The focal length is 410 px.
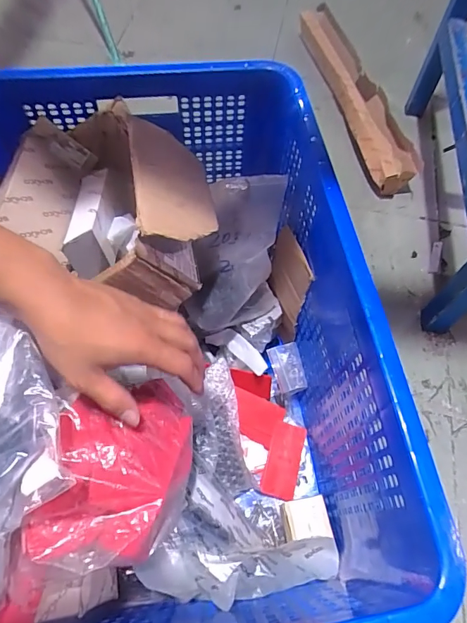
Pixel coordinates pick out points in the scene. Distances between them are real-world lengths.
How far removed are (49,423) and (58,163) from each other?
0.36 meters

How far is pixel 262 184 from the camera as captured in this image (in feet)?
1.88

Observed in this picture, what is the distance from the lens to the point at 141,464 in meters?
0.38

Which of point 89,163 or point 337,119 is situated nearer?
point 89,163

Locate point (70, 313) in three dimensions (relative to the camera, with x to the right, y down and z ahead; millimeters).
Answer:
(-133, 2, 340)

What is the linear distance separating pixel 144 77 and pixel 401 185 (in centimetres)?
56.1

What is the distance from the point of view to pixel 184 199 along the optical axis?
0.48 metres

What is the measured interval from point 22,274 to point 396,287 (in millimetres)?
628

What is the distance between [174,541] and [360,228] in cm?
63.9

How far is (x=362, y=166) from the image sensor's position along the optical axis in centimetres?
87.7

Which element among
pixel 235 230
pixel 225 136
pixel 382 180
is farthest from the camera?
pixel 382 180

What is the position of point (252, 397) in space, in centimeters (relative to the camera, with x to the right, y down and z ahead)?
(2.8, 12.7, 60.8)

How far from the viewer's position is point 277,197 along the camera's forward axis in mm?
557

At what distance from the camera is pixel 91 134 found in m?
0.56

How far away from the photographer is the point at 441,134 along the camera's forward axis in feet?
3.10

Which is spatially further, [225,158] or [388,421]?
[225,158]

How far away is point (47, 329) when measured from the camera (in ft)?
1.10

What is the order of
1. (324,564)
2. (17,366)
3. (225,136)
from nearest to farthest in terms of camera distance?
(17,366) → (324,564) → (225,136)

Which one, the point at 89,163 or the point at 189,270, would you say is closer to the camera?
the point at 189,270

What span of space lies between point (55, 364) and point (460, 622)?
1.909 ft

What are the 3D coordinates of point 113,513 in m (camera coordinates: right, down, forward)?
(-0.106, 0.178, 0.362)

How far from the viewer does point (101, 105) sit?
53.8 cm

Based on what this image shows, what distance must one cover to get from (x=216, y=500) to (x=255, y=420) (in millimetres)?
137
